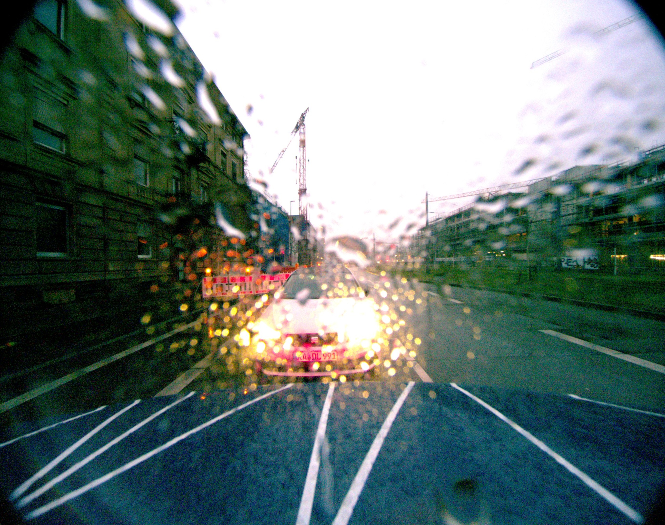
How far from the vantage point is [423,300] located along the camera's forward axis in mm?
9226

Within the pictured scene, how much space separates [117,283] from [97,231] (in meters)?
2.24

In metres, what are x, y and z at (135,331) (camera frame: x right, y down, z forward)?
(-5.20, 1.74, 6.12)

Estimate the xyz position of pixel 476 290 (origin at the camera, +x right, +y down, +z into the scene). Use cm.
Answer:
(678, 118, 1108)

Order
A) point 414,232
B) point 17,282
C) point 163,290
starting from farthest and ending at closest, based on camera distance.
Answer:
point 414,232
point 163,290
point 17,282

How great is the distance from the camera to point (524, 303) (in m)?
8.25

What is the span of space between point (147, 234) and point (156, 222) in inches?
30.4

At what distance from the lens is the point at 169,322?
23.1 feet

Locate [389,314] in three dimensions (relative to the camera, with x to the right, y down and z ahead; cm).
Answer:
(169, 151, 709)

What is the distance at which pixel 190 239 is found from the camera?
15.3 metres

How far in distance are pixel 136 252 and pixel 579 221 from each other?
65.9 metres

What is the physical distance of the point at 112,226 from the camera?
386 inches

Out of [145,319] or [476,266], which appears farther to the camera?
[476,266]

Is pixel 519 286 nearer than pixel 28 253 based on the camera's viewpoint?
No

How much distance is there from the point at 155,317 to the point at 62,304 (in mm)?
3663

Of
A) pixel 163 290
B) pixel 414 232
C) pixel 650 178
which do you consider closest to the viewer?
pixel 163 290

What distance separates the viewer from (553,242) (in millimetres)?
50065

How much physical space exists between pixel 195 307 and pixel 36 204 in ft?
19.1

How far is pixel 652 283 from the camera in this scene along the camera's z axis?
14808mm

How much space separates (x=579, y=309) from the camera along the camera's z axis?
22.2 ft

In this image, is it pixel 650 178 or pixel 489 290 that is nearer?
pixel 489 290

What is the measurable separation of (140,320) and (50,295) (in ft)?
11.9

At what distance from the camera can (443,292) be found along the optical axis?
11.1 m
